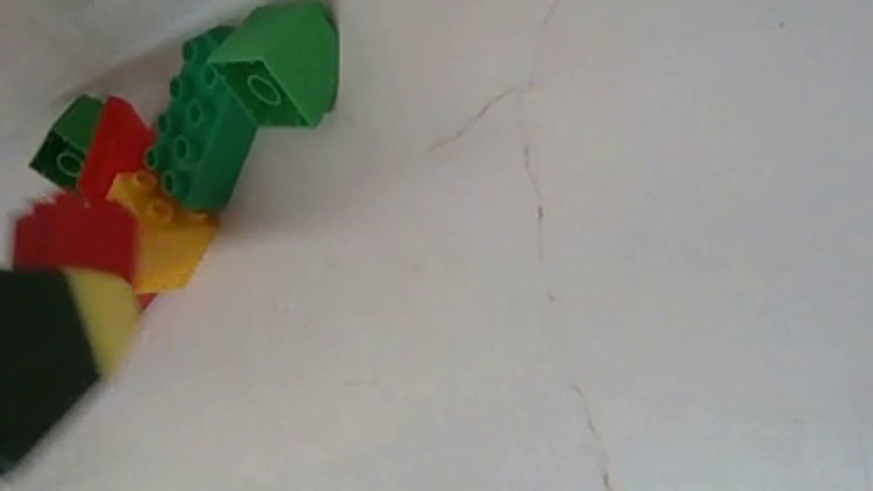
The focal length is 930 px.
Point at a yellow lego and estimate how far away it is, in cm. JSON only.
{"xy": [173, 232], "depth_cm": 35.0}
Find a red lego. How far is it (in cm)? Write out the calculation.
Position in the image: (69, 232)
Opposite edges: (12, 226), (136, 241)
Size in the image = √((136 − 12)² + (241 − 226)²) = 125 px
True size ≈ 4.0 cm
Distance from the camera = focal length × true size ÷ size in the image = 930 × 4.0 ÷ 125 = 29.8 cm
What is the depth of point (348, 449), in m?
0.316
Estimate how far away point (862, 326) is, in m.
0.195
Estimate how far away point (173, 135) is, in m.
0.349
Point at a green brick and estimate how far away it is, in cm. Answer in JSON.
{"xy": [204, 133], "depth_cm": 33.7}
